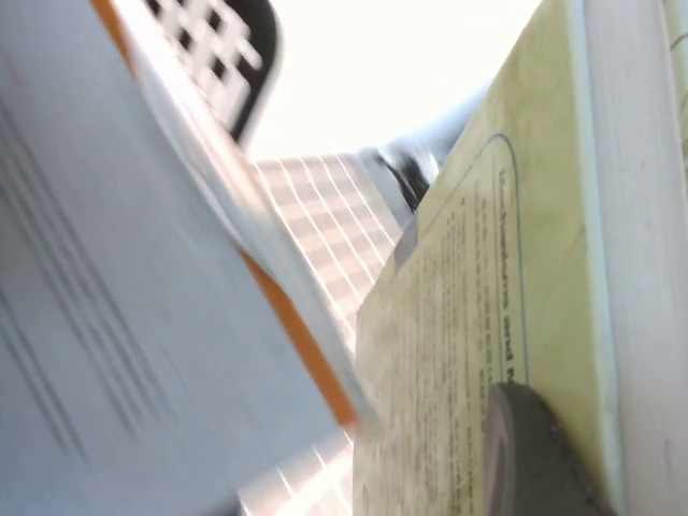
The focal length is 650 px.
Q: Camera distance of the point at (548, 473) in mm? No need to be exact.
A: Approximately 80 mm
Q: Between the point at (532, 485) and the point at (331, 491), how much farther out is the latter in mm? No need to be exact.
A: Approximately 532 mm
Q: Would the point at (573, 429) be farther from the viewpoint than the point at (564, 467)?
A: Yes
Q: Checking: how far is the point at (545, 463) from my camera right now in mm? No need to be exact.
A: Approximately 82 mm
